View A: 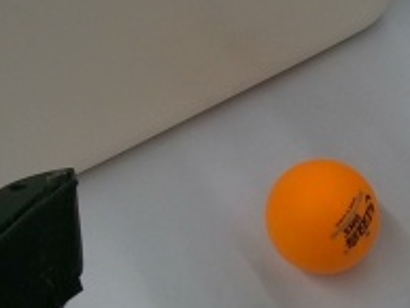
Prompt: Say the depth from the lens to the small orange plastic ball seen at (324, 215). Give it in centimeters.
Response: 14.5

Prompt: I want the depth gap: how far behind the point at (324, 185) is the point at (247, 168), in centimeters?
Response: 5.5

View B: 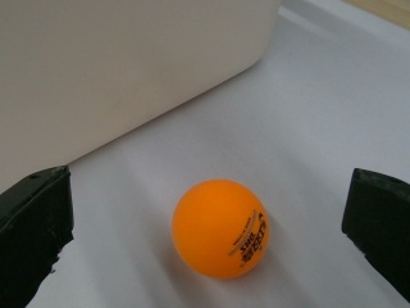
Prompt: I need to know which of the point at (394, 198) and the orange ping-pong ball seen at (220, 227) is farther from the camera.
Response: orange ping-pong ball seen at (220, 227)

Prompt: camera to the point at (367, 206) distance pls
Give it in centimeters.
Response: 8.7

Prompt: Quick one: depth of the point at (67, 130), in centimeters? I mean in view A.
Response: 18.5

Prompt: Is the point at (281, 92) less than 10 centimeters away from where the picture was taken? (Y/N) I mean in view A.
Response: N

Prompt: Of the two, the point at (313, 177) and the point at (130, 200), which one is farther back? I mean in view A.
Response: point at (130, 200)

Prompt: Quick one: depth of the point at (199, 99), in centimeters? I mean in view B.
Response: 19.1

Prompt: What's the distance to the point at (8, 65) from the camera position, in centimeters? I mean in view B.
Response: 9.5

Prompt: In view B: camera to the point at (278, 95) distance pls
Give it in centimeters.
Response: 19.5

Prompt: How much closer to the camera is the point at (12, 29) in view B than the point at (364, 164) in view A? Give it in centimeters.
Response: 10.8

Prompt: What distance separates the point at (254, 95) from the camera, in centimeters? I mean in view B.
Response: 19.4

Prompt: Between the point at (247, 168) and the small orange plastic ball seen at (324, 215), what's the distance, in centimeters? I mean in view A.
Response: 6.4

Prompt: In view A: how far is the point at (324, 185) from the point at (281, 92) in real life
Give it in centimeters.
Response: 8.9

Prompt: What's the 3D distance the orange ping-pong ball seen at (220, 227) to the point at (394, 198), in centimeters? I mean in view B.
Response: 5.3

